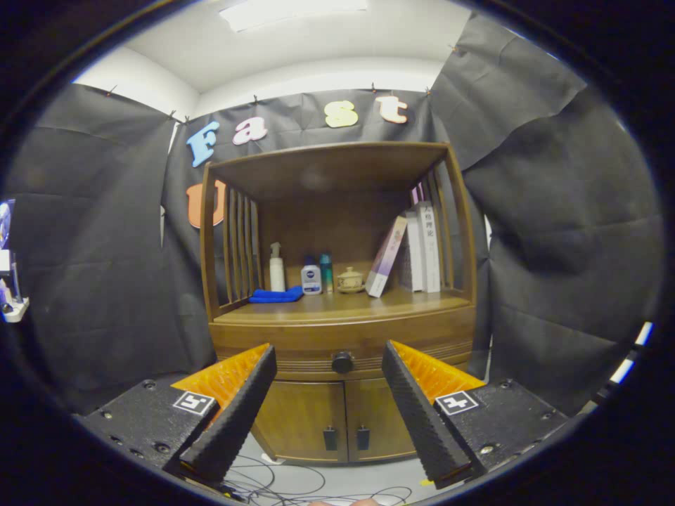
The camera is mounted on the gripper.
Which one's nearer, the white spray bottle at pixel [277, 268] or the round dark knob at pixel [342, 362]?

the round dark knob

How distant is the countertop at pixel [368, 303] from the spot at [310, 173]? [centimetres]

40.2 cm

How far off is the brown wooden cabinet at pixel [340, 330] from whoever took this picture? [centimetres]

38.3 cm

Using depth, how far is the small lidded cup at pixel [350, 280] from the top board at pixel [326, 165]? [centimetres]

37.1 cm

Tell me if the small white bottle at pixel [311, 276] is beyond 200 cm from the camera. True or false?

false

